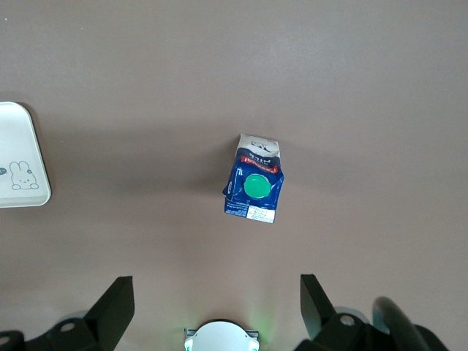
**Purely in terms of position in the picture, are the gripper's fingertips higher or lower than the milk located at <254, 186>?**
lower

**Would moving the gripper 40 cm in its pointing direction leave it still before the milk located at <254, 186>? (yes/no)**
no

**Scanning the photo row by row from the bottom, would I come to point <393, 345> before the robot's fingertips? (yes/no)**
yes

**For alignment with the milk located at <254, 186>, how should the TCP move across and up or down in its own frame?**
37 mm to the right, 21 mm up

